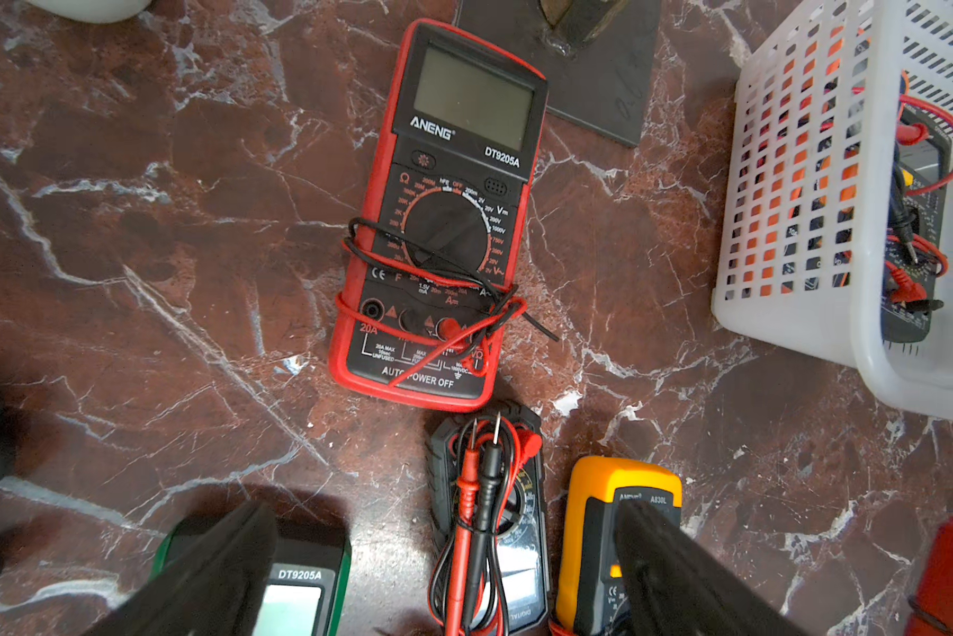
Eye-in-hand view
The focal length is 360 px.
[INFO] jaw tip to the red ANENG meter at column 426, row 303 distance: 10 cm.
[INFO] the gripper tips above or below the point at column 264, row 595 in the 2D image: Above.
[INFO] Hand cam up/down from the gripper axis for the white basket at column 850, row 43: Up.
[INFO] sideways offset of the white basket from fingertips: Right: 22 cm.
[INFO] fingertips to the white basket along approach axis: 17 cm.
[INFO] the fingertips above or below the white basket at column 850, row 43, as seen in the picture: Below.
